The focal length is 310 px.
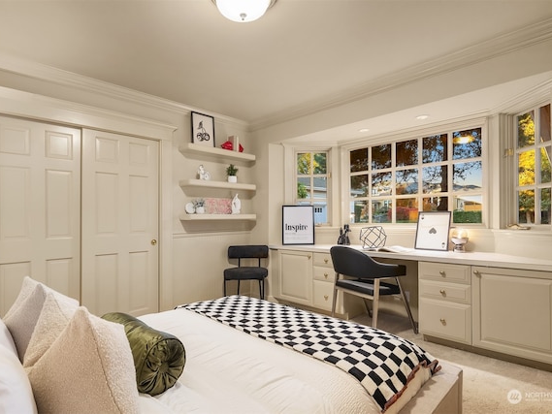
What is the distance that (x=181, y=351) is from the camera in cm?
116

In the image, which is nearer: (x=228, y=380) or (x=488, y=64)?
(x=228, y=380)

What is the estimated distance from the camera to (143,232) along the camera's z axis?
3294mm

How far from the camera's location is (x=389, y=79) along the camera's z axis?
2921 millimetres

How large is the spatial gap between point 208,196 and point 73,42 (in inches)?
81.5

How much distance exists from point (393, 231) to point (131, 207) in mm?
2934

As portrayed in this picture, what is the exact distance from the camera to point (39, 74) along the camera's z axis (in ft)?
8.53

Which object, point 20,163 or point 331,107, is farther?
point 331,107

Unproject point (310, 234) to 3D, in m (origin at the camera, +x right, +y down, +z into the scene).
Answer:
(0.45, 0.35, 4.07)

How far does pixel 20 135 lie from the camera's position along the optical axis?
257 cm

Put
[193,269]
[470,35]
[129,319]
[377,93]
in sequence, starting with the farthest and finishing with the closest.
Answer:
[193,269], [377,93], [470,35], [129,319]

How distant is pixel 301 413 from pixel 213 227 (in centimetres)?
310

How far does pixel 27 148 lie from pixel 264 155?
2521mm

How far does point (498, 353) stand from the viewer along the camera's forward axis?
2.52 m

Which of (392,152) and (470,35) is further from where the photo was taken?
(392,152)

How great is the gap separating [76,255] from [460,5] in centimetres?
357

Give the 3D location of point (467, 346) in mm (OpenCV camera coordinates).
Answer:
(1604, 1175, 2657)

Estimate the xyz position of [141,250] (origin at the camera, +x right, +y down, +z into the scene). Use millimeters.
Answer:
(-1437, 464, 3274)

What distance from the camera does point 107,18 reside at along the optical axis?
200 centimetres

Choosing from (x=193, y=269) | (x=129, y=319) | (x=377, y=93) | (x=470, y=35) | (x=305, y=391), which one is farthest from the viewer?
(x=193, y=269)

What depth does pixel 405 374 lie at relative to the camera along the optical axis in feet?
4.38

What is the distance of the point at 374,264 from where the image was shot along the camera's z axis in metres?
2.85

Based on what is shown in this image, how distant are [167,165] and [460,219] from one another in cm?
321
